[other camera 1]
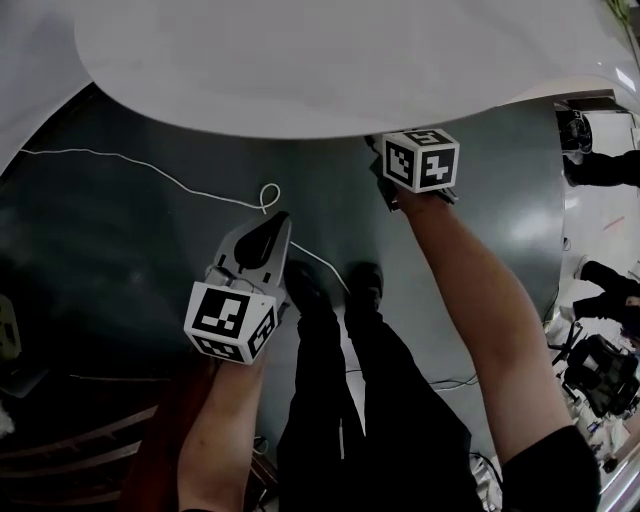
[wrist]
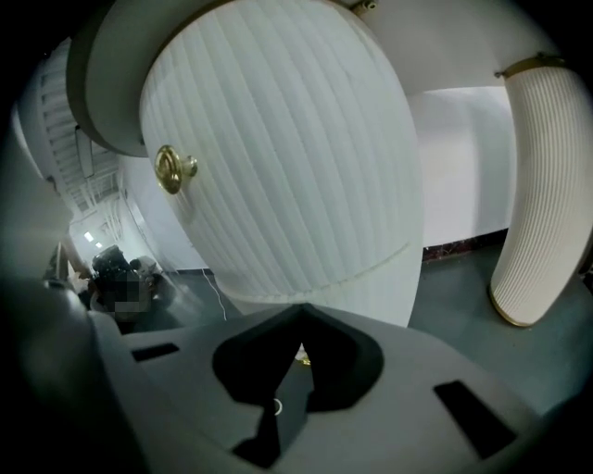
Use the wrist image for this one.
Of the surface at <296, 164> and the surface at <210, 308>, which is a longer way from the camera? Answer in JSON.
{"result": "surface at <210, 308>"}

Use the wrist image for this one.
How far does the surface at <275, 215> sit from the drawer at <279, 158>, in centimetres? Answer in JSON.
{"result_cm": 3.1}

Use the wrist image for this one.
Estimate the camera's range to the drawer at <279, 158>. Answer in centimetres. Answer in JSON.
{"result_cm": 6.5}

